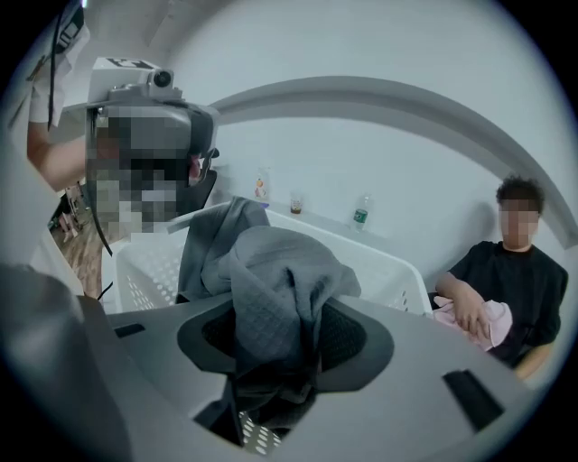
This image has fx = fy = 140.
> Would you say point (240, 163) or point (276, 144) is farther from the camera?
point (240, 163)
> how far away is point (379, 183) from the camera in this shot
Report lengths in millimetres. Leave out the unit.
606
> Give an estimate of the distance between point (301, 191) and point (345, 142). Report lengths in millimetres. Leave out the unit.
394
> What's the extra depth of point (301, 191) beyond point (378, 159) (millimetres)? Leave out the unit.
297
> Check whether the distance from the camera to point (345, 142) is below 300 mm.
No.
